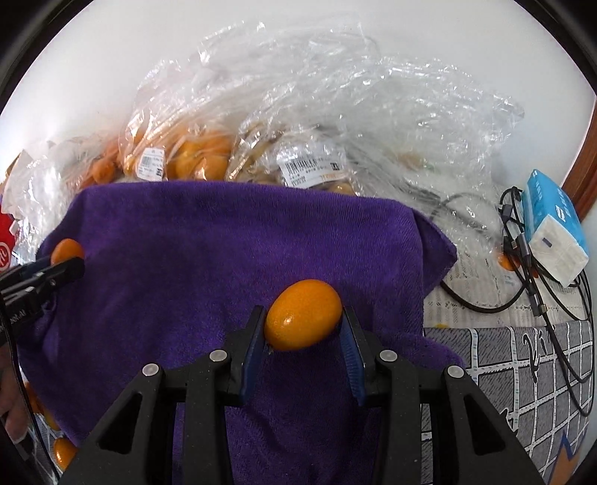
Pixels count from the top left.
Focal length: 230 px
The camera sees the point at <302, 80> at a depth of 17 cm.
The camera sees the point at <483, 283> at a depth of 14 cm.
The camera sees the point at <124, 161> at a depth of 22 cm.
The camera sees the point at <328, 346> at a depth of 12 cm.
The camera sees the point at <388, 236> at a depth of 13 cm.
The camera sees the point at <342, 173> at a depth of 16 cm.
